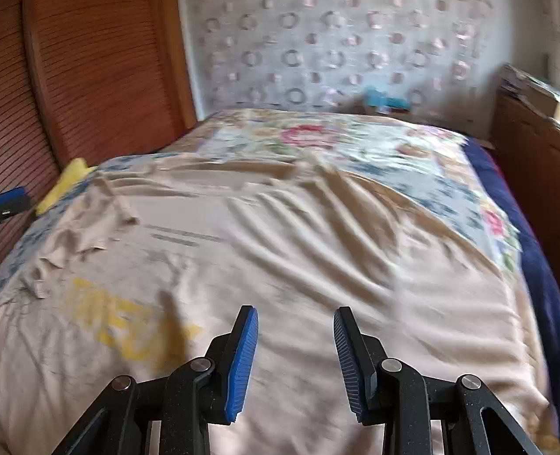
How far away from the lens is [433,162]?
2.451 ft

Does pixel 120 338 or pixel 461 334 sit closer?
pixel 461 334

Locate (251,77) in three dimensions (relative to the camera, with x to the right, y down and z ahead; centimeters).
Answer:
(-22.6, -113.8, 183.9)

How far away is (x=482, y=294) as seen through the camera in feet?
0.552

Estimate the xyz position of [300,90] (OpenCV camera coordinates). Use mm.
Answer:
(138, -1002, 1807)

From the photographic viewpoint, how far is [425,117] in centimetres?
160.6

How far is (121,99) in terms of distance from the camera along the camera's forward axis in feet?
2.903

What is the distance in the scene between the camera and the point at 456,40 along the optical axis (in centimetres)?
121.2

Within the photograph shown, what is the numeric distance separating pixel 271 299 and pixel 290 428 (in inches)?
3.65

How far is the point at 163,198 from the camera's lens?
327mm

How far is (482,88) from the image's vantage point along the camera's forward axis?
133.9 cm

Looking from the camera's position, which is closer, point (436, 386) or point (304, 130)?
point (436, 386)

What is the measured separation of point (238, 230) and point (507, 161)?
1862mm

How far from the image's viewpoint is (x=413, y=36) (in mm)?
1319

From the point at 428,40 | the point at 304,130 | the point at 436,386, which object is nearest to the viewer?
the point at 436,386

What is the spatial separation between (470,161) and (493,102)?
4.113 ft

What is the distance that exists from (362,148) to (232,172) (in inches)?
26.07

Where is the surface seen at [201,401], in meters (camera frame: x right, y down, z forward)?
(-0.022, 0.047, 0.061)

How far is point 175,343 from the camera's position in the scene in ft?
0.575

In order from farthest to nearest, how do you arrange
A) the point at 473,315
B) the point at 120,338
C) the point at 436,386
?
1. the point at 120,338
2. the point at 473,315
3. the point at 436,386

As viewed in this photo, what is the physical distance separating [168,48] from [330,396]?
1.459 meters

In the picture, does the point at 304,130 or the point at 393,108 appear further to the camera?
the point at 393,108

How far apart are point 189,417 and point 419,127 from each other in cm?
123.7
